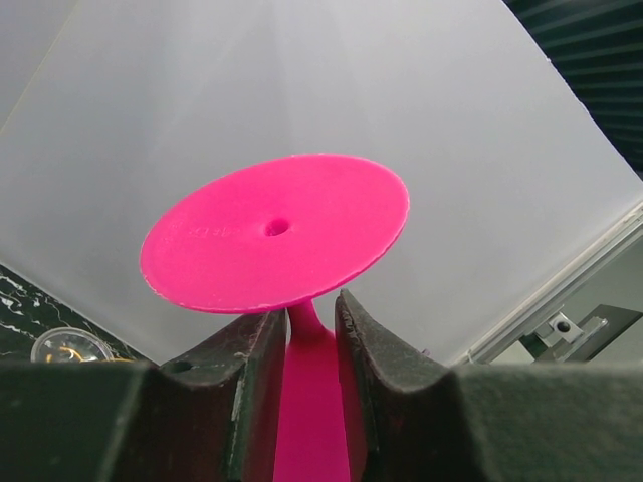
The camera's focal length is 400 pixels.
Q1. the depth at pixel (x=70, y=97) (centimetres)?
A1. 71.0 cm.

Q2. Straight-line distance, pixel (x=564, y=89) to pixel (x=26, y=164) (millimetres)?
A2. 1002 mm.

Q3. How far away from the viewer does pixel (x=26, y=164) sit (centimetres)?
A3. 75.5 cm.

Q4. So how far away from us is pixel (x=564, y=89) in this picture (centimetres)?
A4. 67.7 cm.

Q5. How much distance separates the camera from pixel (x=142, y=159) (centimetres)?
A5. 73.8 cm.

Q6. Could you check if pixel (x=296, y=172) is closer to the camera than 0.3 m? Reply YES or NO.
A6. YES.

